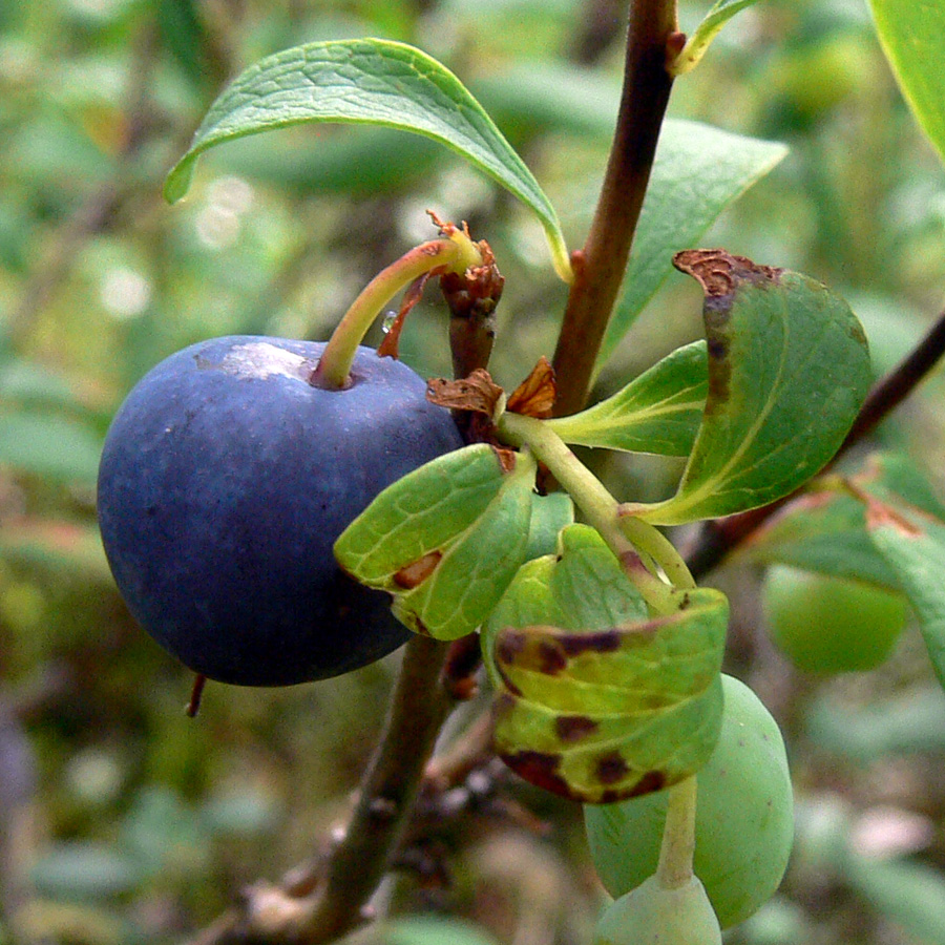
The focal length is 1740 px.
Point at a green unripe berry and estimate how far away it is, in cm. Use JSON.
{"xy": [720, 817], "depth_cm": 5.3}
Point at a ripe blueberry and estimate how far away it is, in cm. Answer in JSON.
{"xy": [258, 503], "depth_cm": 5.1}
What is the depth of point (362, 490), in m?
0.051
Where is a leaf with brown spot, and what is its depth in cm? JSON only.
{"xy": [602, 676], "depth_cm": 4.4}
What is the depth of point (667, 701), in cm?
4.4
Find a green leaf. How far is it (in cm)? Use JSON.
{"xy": [369, 102], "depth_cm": 5.4}
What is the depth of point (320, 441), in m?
0.051
